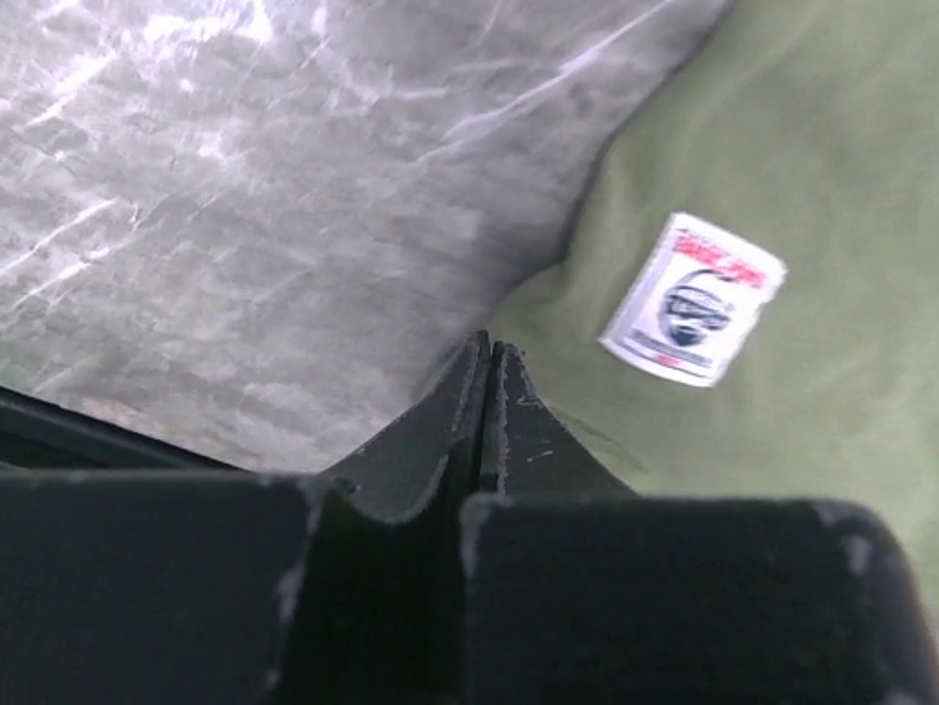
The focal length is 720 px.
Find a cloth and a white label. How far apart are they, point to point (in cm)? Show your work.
Cloth: pixel (888, 119), depth ~ 18.1 cm
White label: pixel (685, 319), depth ~ 20.2 cm
Gap in the image plane ~ 7.0 cm
Depth gap = 20.2 - 18.1 = 2.1 cm
Distance = sqrt(gap in the image plane**2 + depth gap**2) = sqrt(7.0**2 + 2.1**2) = 7.3 cm
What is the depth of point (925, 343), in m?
0.229
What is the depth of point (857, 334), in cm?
22.1
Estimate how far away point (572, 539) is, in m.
0.032
